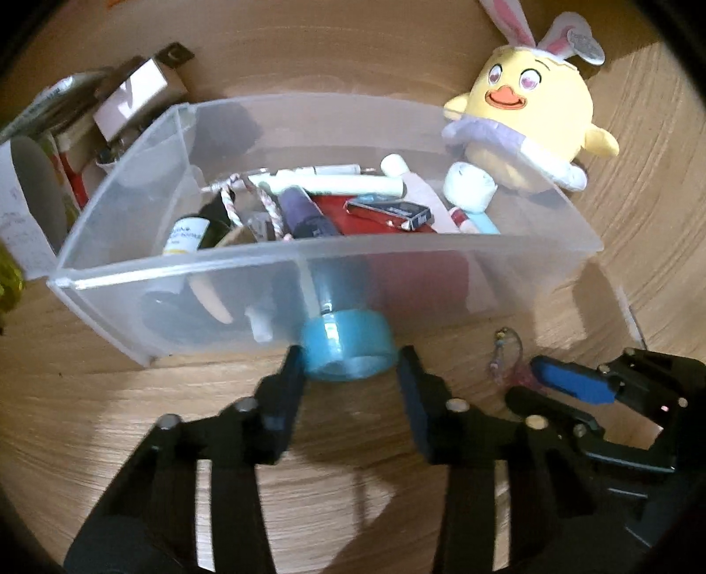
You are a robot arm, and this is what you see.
From the blue tape roll near 348,349, in which camera directions and by how much does the yellow chick plush near 525,114 lie? Left/right, up/down, forward/back please. A rough figure will do.
Right by 6 inches / up by 7 inches / forward by 3 inches.
With the gripper fingers opening to 0.9 inches, is the blue tape roll too wide to fit between them? True or false?
True.
